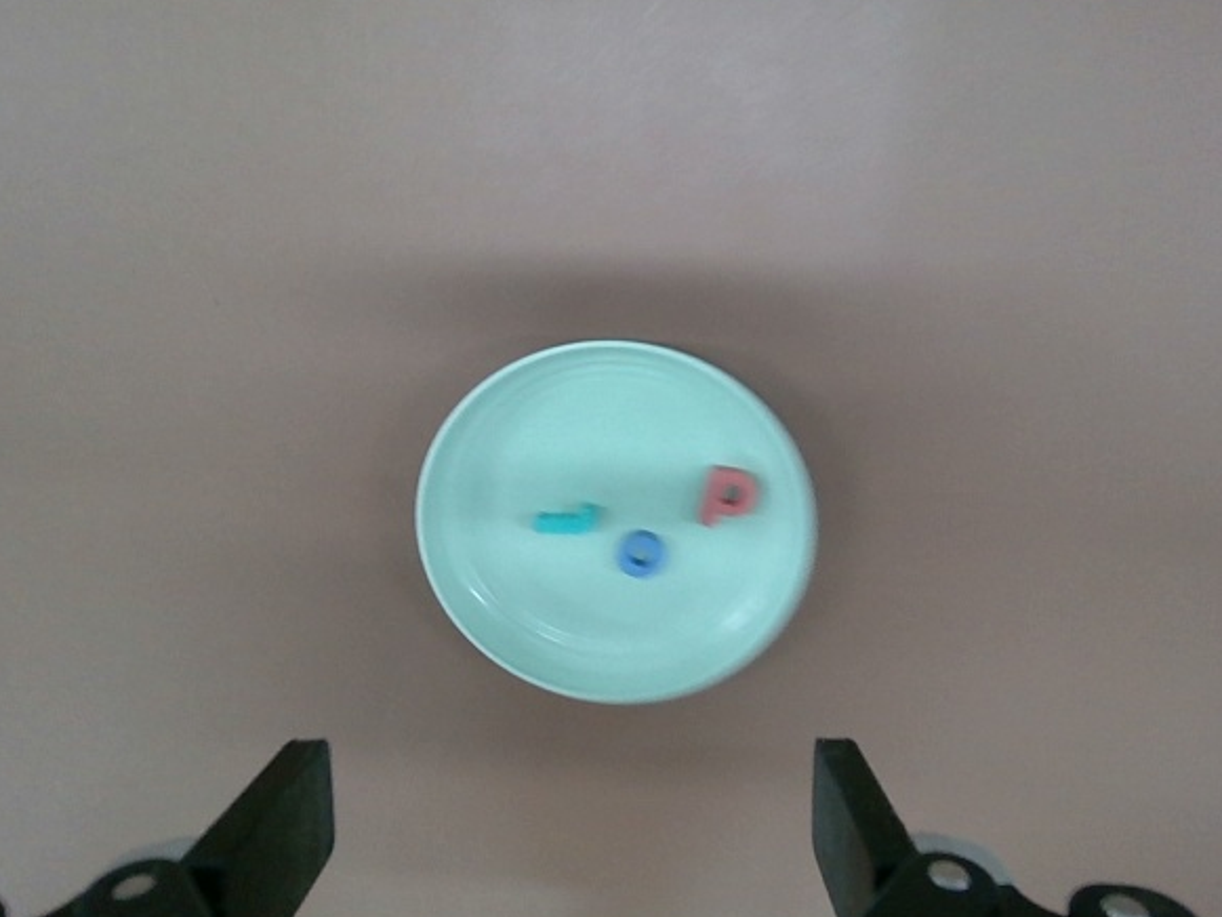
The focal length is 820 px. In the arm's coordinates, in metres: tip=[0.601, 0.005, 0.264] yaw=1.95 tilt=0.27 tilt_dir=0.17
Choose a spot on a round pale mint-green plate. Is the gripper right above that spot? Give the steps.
Round pale mint-green plate: at (617, 428)
Where the gripper would land: (634, 392)
Error right in the image ≈ -0.010 m
Error up in the image ≈ -0.019 m
Image right, in the arm's axes = (cos(yaw), sin(yaw)) = (cos(1.95), sin(1.95)) = (-0.370, 0.929)
Image up, in the arm's axes = (-sin(yaw), cos(yaw)) = (-0.929, -0.370)
Move = error right · image right + error up · image up = -0.010 · (-0.370, 0.929) + (-0.019) · (-0.929, -0.370) = (0.021, -0.002) m
New position = tip + move = (0.601, 0.005) + (0.021, -0.002) = (0.622, 0.003) m
Length of the move = √(0.021² + (-0.002)²) = 0.021 m
Lined up (within 0.02 m)? 0.021 ≥ 0.02, so no
